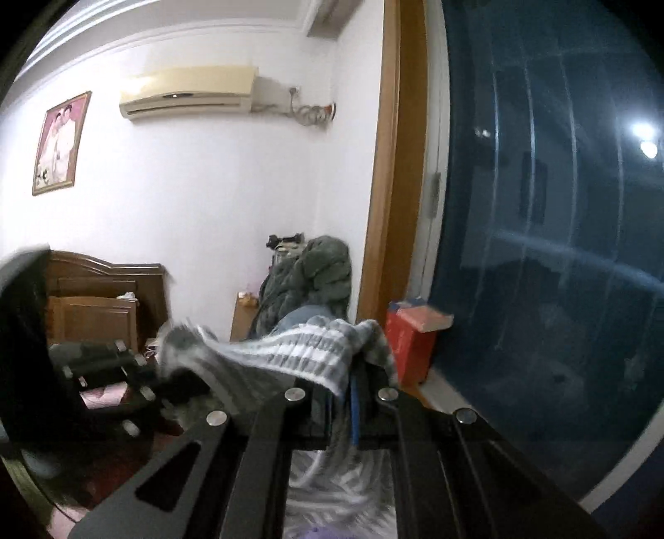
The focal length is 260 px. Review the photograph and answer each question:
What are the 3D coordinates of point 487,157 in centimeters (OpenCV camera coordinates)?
(33.8, -26.3, 44.5)

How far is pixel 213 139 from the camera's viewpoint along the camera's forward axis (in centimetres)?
113.1

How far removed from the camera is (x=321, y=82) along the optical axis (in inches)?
45.08

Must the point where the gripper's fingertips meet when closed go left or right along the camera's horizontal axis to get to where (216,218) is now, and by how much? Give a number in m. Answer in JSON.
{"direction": "left", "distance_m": 0.647}

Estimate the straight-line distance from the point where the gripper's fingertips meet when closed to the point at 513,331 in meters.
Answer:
0.44

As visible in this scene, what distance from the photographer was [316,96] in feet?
3.82

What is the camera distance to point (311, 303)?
875mm

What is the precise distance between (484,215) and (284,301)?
677 mm

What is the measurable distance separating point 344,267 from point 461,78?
0.71 m

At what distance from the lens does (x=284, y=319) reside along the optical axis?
0.80m

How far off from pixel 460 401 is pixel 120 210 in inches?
71.07

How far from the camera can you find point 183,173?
114.1cm

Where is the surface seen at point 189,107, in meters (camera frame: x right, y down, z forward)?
(-0.794, -0.928, 0.999)

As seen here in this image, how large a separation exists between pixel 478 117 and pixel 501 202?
0.22 metres

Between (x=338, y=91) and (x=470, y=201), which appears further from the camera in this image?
(x=338, y=91)

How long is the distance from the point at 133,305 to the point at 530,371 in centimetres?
180.6

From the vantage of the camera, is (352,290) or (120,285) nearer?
(352,290)

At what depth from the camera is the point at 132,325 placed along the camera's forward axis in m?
1.20

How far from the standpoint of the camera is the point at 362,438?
6.8 centimetres

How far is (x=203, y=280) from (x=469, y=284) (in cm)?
134.6

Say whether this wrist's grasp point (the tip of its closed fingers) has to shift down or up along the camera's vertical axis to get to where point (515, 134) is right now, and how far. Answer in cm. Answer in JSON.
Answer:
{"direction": "up", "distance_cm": 32.6}

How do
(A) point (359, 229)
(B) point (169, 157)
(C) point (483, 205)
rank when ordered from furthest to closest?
(B) point (169, 157) → (A) point (359, 229) → (C) point (483, 205)

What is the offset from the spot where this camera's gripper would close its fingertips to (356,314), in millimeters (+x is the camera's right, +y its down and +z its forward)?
(67, 79, 649)

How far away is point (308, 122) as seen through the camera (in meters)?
1.20

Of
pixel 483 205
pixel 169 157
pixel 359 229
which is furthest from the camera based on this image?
pixel 169 157

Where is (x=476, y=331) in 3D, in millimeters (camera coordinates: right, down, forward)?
(314, 121, 489)

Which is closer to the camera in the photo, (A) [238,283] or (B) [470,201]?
(B) [470,201]
